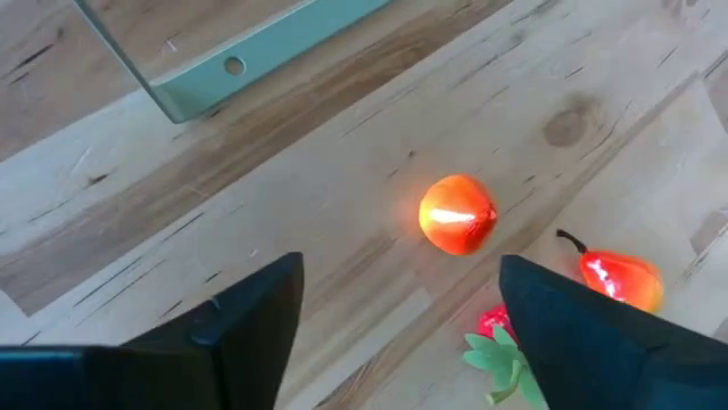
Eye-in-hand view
(1) Left or right of the claw is the round orange-red fruit?
Solution: right
(2) The round orange-red fruit: still ahead of the fingertips after they advance 1.8 cm in the direction they face?
Solution: yes
